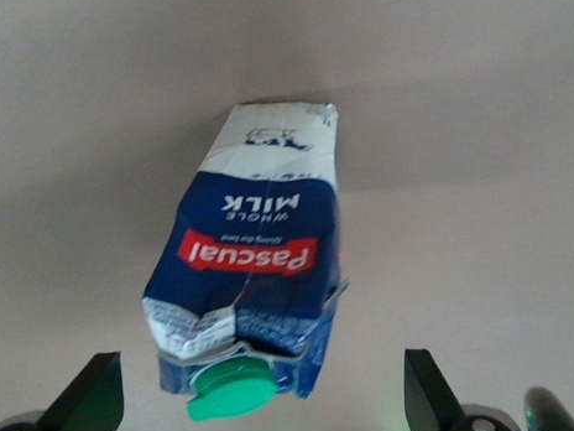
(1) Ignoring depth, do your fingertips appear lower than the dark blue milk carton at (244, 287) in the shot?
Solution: Yes
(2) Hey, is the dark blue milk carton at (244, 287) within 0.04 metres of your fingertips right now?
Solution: Yes
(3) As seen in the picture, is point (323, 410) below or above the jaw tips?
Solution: Below
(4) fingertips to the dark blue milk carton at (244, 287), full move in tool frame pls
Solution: Left 0.007 metres, up 0.021 metres, forward 0.011 metres
